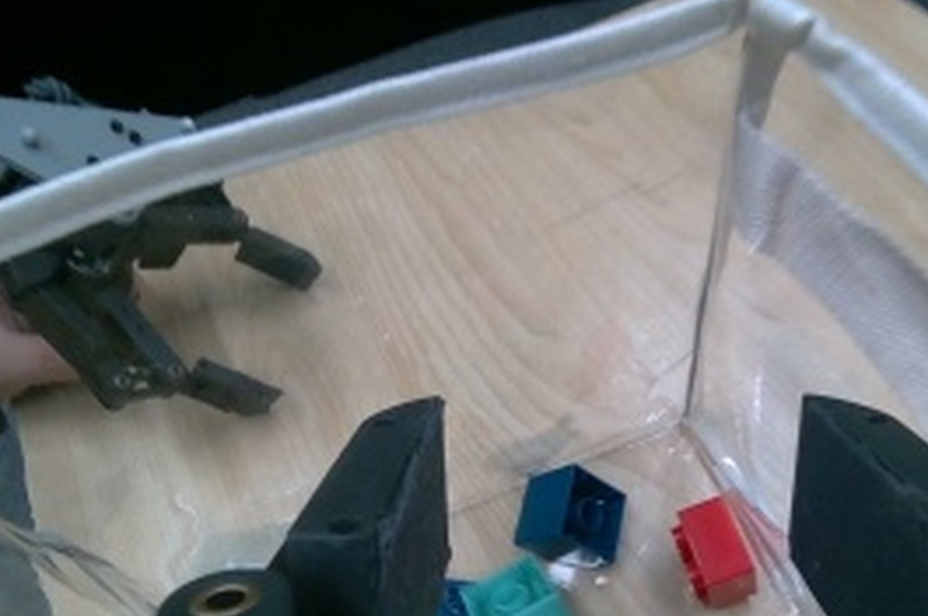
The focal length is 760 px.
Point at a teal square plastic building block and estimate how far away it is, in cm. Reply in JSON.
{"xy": [513, 600], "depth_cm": 28.8}
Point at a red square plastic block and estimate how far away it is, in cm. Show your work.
Location: (709, 533)
Edges: (695, 504), (731, 599)
Apparent size = √((731 - 695)² + (599 - 504)²) = 102 px
Actual size ≈ 3.7 cm
Distance = focal length × actual size / apparent size = 760 × 3.7 / 102 = 27.6 cm
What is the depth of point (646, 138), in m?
0.455
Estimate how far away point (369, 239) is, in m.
0.425
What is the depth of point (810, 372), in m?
0.358
